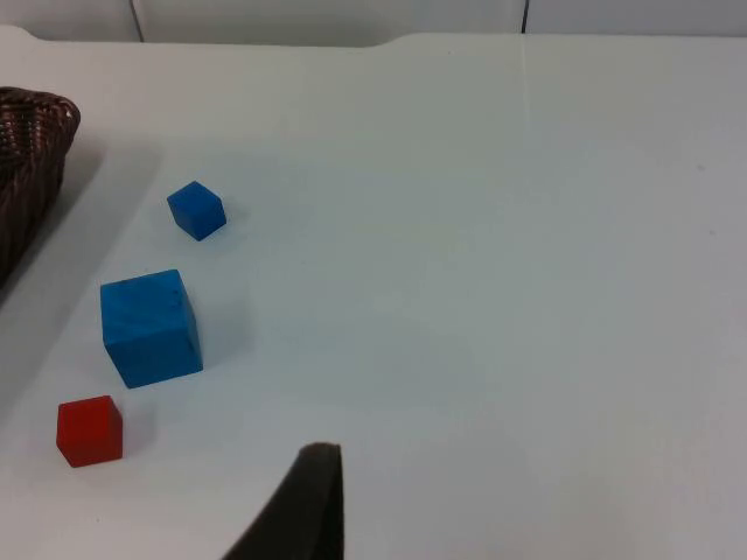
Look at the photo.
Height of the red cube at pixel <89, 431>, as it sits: 2.9cm
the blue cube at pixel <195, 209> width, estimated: 3.7cm
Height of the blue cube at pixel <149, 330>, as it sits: 5.0cm
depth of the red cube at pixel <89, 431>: 40.9cm
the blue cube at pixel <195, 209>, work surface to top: 3.0cm
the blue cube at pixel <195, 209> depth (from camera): 52.9cm
